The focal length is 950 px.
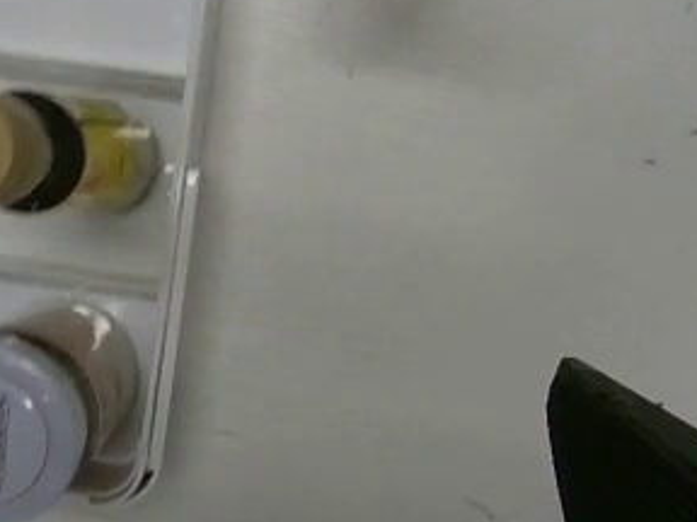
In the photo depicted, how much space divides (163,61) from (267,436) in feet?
0.53

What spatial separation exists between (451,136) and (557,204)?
0.171ft

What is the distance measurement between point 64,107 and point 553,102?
7.96 inches

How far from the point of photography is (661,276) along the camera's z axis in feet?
1.31

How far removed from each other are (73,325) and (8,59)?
111 mm

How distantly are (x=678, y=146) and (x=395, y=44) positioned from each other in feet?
0.40

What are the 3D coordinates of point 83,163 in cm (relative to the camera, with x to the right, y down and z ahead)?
(-7.8, -2.9, 27.6)

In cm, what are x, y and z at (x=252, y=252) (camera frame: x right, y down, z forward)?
(-4.0, -0.3, 39.2)

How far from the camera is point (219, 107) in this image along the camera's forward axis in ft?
1.26

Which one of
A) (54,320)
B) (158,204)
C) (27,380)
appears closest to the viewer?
(27,380)

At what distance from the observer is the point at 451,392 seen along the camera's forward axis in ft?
1.32

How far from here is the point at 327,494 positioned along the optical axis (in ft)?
1.33

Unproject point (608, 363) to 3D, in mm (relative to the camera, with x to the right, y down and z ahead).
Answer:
(108, 43, 402)

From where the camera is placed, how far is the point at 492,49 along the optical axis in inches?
15.17

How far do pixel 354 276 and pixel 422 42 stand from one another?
99 mm

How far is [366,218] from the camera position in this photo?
1.285ft

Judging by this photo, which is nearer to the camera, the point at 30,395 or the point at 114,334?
the point at 30,395

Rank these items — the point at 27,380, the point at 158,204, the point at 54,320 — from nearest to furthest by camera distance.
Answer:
the point at 27,380, the point at 54,320, the point at 158,204

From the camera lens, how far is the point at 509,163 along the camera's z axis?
391 mm

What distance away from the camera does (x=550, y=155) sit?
0.39m

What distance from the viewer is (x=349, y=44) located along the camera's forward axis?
0.38 m

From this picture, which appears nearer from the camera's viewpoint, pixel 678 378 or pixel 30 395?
pixel 30 395
